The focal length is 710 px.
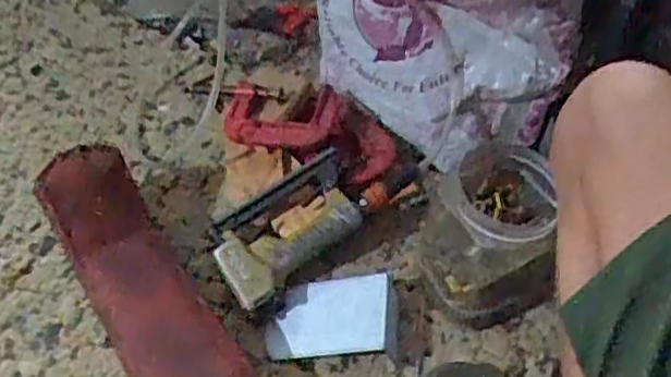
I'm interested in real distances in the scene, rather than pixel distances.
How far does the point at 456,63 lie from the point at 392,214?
19.3 cm

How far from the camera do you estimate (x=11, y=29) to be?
1.139 metres

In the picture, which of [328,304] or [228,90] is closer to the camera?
[328,304]

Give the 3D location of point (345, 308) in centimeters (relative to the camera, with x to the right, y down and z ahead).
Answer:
(1.2, 13.6, 80.5)

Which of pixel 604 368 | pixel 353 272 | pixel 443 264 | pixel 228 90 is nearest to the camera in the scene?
pixel 604 368

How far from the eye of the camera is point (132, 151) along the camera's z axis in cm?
95.2

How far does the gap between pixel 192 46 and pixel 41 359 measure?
1.693ft

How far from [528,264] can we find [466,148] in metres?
0.231

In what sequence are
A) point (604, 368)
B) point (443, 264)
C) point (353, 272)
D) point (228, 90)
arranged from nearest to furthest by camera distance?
point (604, 368) → point (443, 264) → point (353, 272) → point (228, 90)

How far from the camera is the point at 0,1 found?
1.171 metres

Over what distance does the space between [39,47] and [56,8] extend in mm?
94

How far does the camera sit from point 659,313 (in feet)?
1.684

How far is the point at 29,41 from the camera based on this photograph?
1.126 metres

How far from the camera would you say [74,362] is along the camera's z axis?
76.5cm

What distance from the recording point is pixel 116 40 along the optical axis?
3.558 feet

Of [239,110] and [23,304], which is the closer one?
[23,304]

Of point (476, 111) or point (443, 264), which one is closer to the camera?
point (443, 264)

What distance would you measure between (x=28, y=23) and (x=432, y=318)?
31.97 inches

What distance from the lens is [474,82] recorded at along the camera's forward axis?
823 millimetres

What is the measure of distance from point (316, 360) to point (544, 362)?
25.1 centimetres

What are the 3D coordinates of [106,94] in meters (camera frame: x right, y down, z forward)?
(-0.333, -0.137, 1.036)

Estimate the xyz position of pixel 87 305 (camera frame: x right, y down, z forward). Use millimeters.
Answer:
(-278, 131, 801)

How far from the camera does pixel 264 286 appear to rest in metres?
0.799
